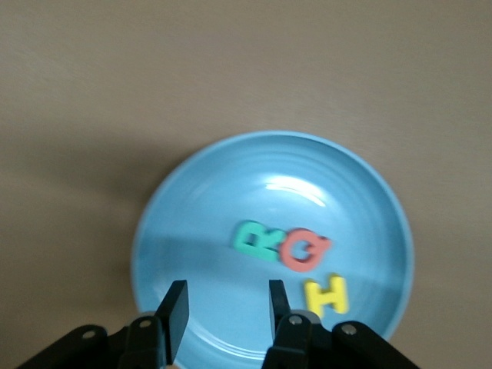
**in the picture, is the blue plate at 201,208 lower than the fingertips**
No

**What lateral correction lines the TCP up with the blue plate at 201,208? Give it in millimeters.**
23 mm to the left

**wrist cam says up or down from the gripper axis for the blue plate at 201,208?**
Up

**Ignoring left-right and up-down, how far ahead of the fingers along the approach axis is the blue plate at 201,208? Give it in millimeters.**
58 mm

